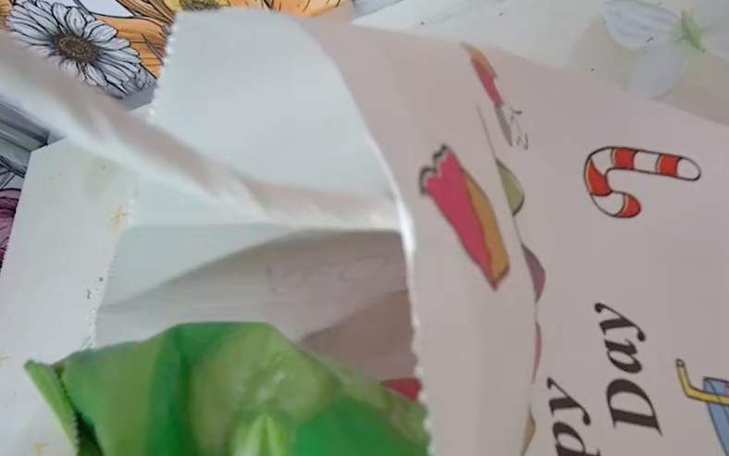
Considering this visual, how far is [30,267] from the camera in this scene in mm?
768

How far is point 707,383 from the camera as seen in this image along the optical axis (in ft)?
0.466

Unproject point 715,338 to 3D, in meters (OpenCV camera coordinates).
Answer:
(0.095, 0.028, 0.151)

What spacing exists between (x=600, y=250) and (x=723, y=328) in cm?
4.5

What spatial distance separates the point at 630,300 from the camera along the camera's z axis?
0.144 meters

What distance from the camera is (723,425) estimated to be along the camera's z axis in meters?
0.137

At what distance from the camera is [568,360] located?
0.415ft

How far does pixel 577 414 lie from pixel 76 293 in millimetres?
661

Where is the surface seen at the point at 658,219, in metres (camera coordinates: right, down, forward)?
(0.084, -0.002, 0.164)

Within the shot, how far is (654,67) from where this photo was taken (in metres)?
0.386

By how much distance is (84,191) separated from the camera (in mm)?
758

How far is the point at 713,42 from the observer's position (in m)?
0.367

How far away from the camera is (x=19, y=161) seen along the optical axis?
89.1 centimetres

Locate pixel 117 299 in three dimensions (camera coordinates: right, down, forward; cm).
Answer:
(-6.9, 2.1, 19.9)
